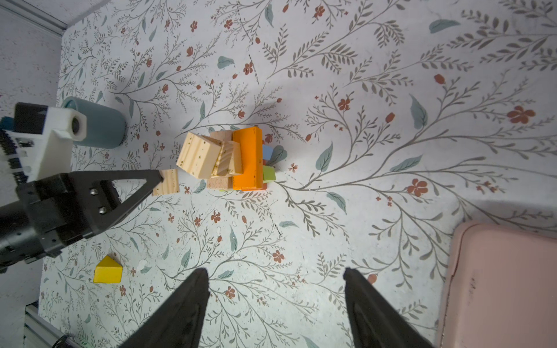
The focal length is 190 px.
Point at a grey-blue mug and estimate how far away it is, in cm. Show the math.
Pixel: (99, 123)
Opposite edges: (86, 146), (98, 104)
Span in pixels = √((98 - 86)² + (146 - 104)²) = 44 px
Actual span ≈ 7.4 cm
Depth = focal length × actual span / span in pixels = 190 × 7.4 / 44 = 32.0 cm
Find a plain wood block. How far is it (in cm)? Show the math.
Pixel: (166, 182)
Opposite edges: (163, 170), (166, 194)
Span in pixels = √((166 - 163)² + (194 - 170)²) = 24 px
Actual span ≈ 3.0 cm
Depth = focal length × actual span / span in pixels = 190 × 3.0 / 24 = 23.8 cm
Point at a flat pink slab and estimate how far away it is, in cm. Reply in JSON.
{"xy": [497, 283], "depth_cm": 13.5}
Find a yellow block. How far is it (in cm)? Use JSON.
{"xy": [107, 270], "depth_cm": 35.2}
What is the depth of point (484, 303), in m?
0.137
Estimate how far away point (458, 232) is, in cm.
16.1
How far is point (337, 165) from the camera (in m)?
0.214
